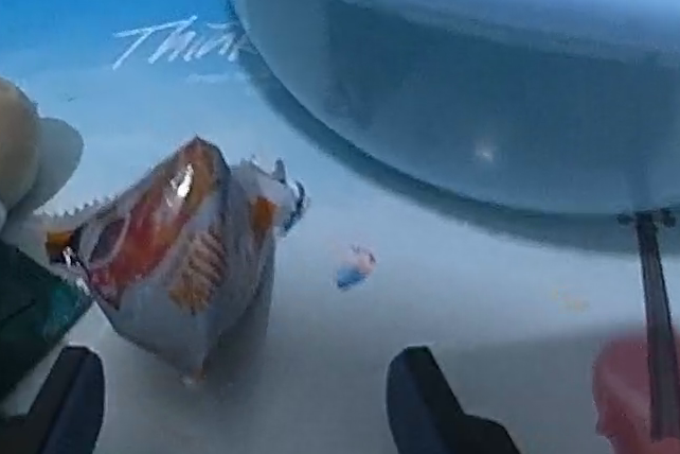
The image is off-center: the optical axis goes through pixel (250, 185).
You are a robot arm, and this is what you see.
> Give the snack packet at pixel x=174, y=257's coordinates in the camera frame, in inches, with axes x right, y down, z forward.
-0.6, 0.5, 5.3
> In the camera's frame, with x right, y down, z forward, what is the (x, y, z) position of the red cello in inches?
3.6, 1.7, 4.7
